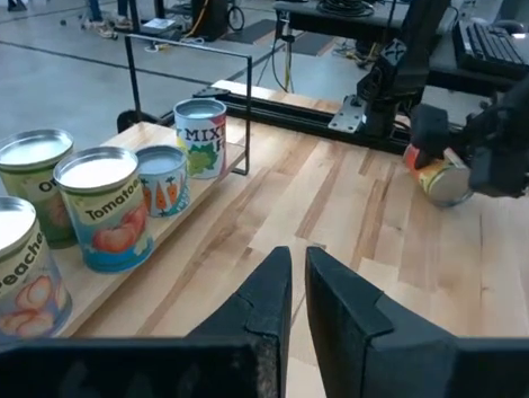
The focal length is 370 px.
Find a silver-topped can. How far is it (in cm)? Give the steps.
Pixel: (200, 112)
Edges: (199, 98), (199, 178)
Size in pixels = 178 − 98 = 80 px
Physical size ≈ 10.2 cm
Distance = focal length × physical size / size in pixels = 370 × 10.2 / 80 = 47.2 cm
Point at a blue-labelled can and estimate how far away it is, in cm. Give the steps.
Pixel: (163, 165)
Edges: (160, 146), (168, 215)
Size in pixels = √((168 − 160)² + (215 − 146)²) = 69 px
Physical size ≈ 7.9 cm
Distance = focal length × physical size / size in pixels = 370 × 7.9 / 69 = 42.4 cm
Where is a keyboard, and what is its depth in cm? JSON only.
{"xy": [485, 52], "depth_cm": 88.2}
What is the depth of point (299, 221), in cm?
49.1
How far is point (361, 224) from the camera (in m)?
0.49
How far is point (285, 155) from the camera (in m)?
0.63
